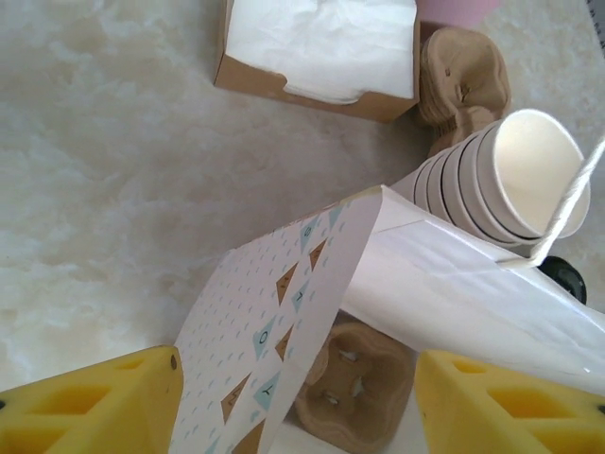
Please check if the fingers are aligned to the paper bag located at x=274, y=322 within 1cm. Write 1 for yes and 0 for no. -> 0
